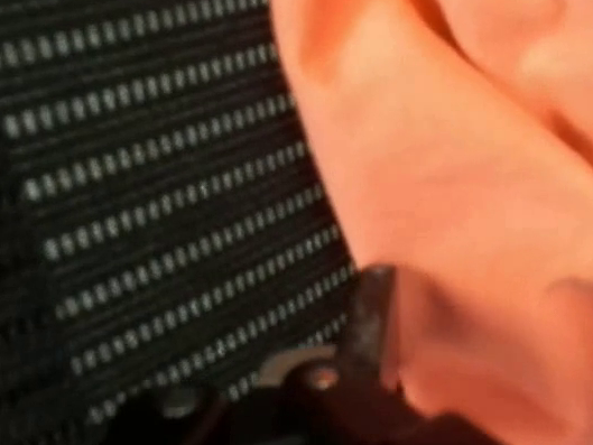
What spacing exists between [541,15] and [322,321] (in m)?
0.080

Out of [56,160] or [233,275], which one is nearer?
[56,160]

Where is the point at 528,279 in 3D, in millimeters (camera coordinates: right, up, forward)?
(42, -11, 145)

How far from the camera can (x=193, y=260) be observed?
0.522 feet

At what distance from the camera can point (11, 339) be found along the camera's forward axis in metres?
0.144

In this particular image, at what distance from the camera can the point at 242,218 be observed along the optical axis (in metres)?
0.163

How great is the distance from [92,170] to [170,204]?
0.051 ft

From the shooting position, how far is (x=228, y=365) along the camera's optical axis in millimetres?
169

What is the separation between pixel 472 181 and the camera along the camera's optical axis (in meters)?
0.146

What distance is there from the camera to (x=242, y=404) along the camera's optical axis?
121 millimetres

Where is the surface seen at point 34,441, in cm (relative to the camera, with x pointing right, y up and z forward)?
(-4.2, -3.6, 14.9)

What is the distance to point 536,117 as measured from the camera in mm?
144

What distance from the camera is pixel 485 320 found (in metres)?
0.151

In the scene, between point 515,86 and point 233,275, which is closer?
point 515,86

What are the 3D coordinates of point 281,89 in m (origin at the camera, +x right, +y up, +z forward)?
(-0.002, 0.026, 0.161)

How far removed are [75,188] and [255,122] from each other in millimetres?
35

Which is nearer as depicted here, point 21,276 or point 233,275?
point 21,276

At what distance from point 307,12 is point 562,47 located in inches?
1.79

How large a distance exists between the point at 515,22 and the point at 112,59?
0.068 m

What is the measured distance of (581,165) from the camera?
140 mm

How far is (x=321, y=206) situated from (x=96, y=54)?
0.177ft
